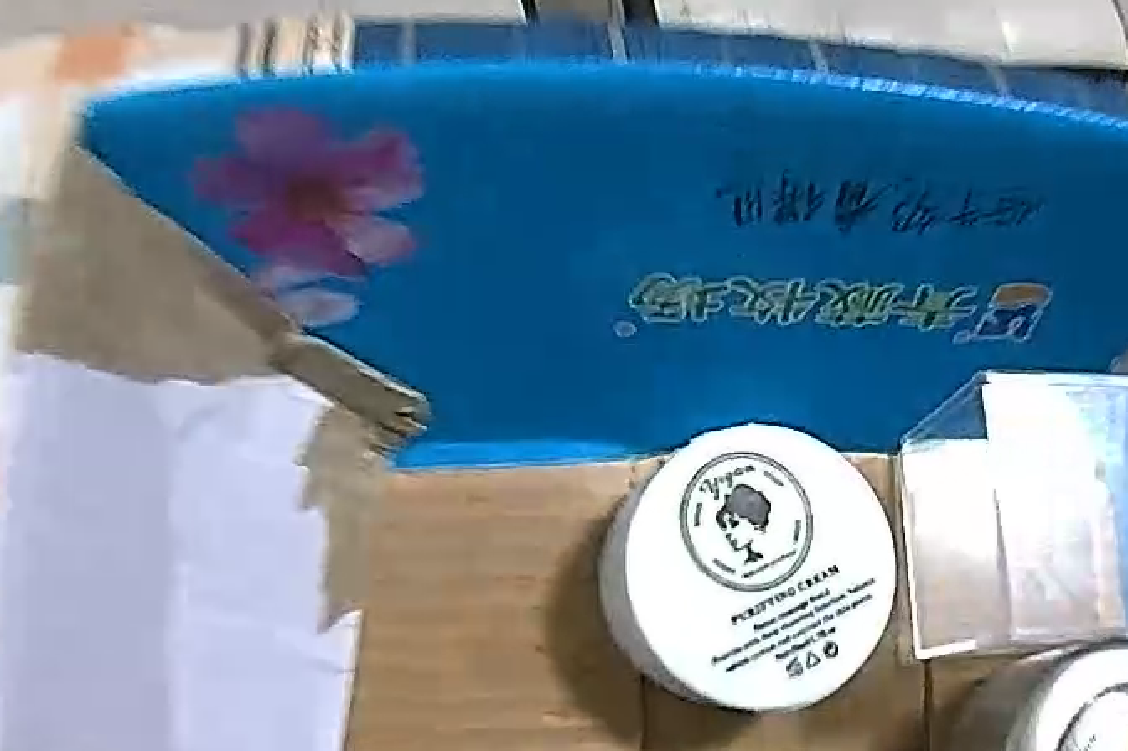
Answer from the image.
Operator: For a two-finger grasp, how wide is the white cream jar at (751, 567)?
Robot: Approximately 7.5 centimeters.
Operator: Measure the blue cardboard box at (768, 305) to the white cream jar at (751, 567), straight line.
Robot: Best guess: 6.7 centimeters.
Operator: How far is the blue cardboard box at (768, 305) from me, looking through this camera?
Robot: I'd estimate 25.8 centimeters.
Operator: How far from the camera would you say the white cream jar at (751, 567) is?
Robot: 24.7 centimeters from the camera.
